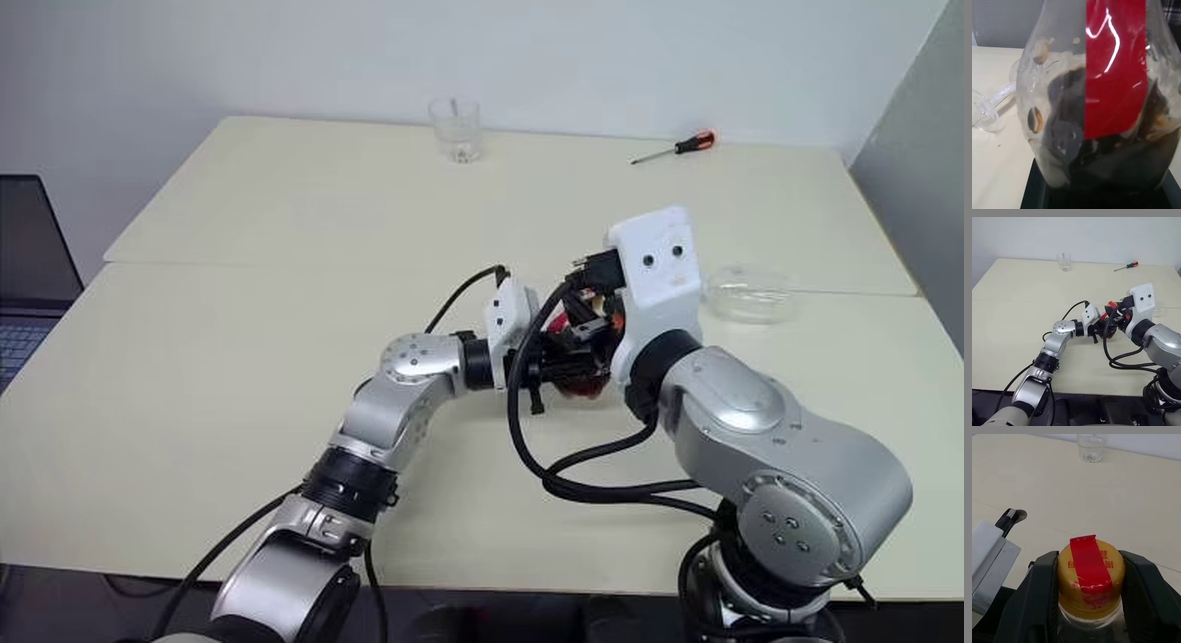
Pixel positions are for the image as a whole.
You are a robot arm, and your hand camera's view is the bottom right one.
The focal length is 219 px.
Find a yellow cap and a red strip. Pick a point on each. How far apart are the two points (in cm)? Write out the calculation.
Yellow cap: at (1089, 579), depth ≈ 7.7 cm
Red strip: at (1090, 562), depth ≈ 8.3 cm
Difference in the image plane ≈ 0.5 cm
Depth difference = 8.3 - 7.7 = 0.6 cm
Distance = √(difference in the image plane² + depth difference²) = √(0.5² + 0.6²) = 0.8 cm
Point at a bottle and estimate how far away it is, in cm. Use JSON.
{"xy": [1090, 625], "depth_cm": 9.1}
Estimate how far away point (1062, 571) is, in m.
0.082
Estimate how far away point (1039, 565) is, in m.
0.079
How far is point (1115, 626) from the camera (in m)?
0.097
